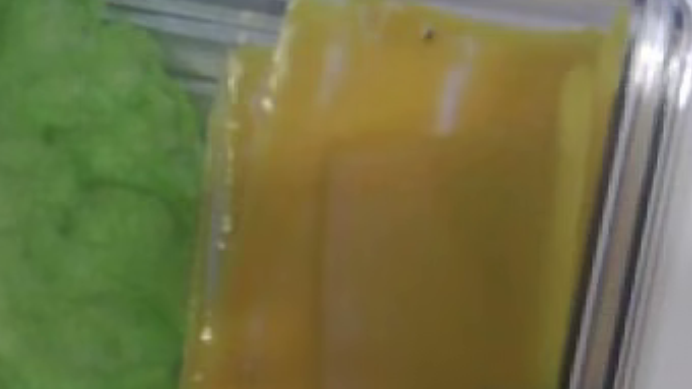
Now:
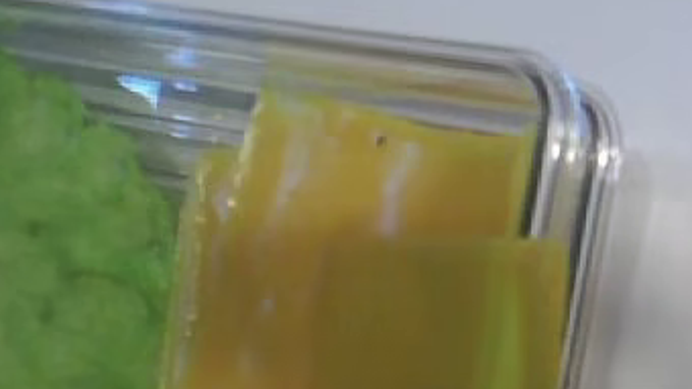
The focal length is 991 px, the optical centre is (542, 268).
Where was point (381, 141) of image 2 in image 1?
[430, 36]
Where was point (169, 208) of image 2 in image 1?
[196, 113]
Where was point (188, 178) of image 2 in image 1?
[217, 80]
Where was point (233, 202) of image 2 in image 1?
[268, 105]
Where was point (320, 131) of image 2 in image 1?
[363, 28]
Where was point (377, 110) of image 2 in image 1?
[425, 6]
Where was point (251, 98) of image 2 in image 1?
out of view
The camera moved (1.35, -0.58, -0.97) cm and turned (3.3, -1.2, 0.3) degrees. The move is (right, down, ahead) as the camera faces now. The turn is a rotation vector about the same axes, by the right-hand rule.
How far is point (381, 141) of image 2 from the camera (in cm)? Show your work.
In image 1: (430, 36)
Lens distortion: small
Without the rotation = (430, 36) rotated by (-3.3, 1.2, -0.3) degrees = (451, 96)
Shift in x = 451 - 381 = 70 px
Pixels from centre = 451 - 542 = -91 px
Depth = (focal length · move right - pixels from centre · move ahead) / shift = (991 · 1.35 - (-91) · (-0.97)) / 70 = (1337.85 - 88.27) / 70 = 1249.58 / 70 = 17.9 cm
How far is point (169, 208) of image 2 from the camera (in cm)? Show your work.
In image 1: (196, 113)
Lens distortion: small
Without the rotation = (196, 113) rotated by (-3.3, 1.2, -0.3) degrees = (221, 174)
Shift in x = 221 - 169 = 52 px
Pixels from centre = 221 - 542 = -321 px
Depth = (focal length · move right - pixels from centre · move ahead) / shift = (991 · 1.35 - (-321) · (-0.97)) / 52 = (1337.85 - 311.37) / 52 = 1026.48 / 52 = 19.7 cm
